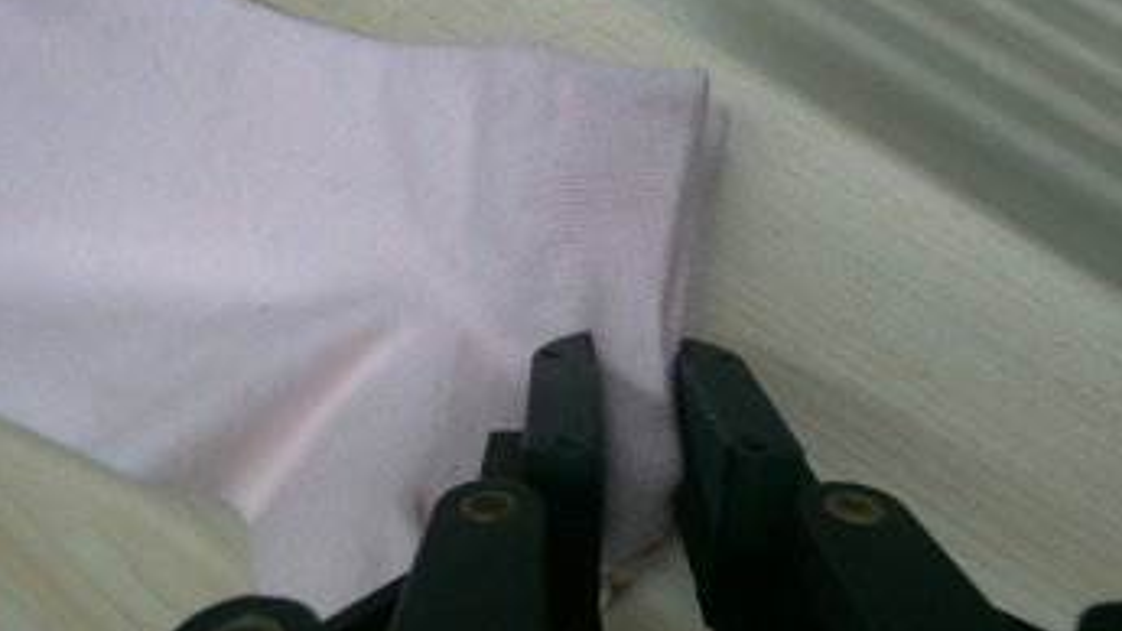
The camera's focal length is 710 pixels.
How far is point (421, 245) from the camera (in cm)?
9.8
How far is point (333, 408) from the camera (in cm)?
9.8
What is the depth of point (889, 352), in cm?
11.0
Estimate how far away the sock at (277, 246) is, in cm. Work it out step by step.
True size ≈ 7.4 cm
Edges: (242, 514), (307, 24)
Size in pixels = √((307 − 242)² + (514 − 24)²) = 494 px
Depth = focal length × true size ÷ size in pixels = 710 × 7.4 ÷ 494 = 10.6 cm
